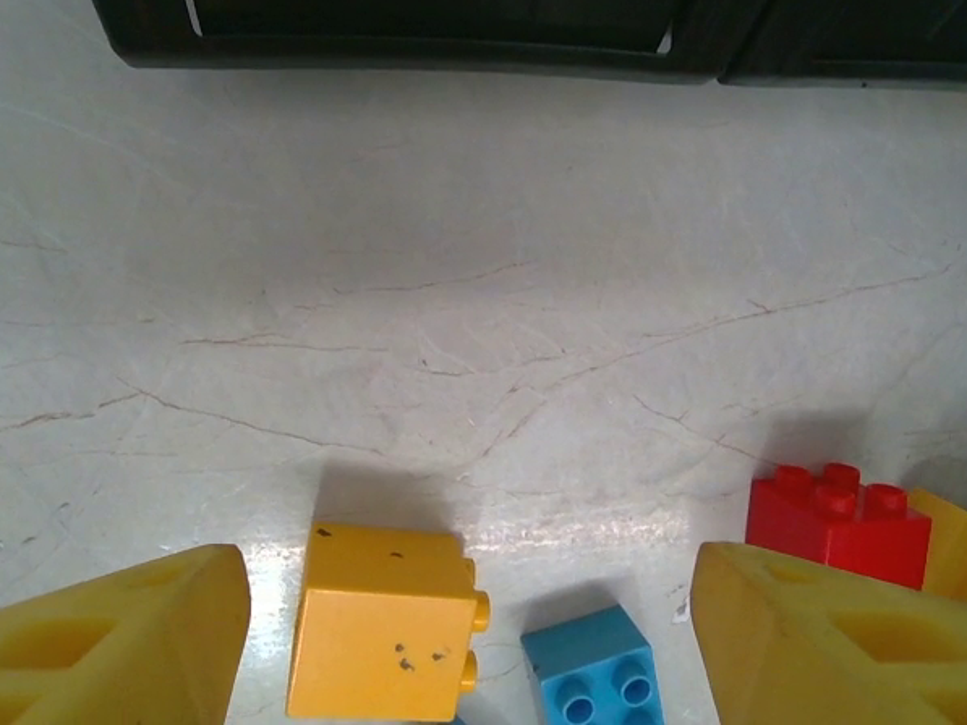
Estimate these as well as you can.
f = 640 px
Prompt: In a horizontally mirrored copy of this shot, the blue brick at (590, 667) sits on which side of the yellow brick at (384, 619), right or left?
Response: Left.

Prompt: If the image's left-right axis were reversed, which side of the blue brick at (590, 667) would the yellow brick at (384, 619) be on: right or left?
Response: Right.

